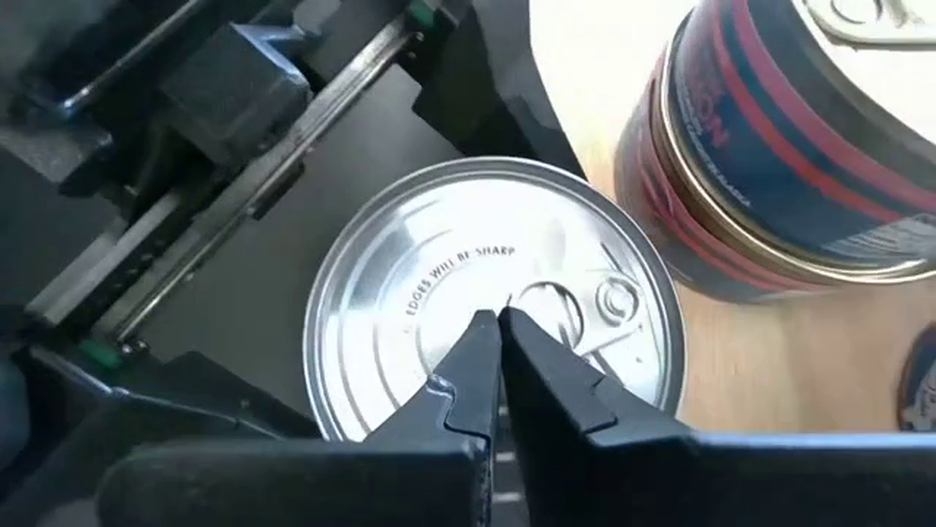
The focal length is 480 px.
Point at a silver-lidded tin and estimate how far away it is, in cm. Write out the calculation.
Pixel: (492, 233)
Opposite edges: (307, 308), (668, 276)
Span in the image = √((668 - 307)² + (308 - 276)²) = 362 px
True span ≈ 8.5 cm
Depth = focal length · true span / span in the image = 480 · 8.5 / 362 = 11.3 cm
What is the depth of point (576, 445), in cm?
6.2
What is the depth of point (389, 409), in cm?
10.8
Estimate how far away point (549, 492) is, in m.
0.075
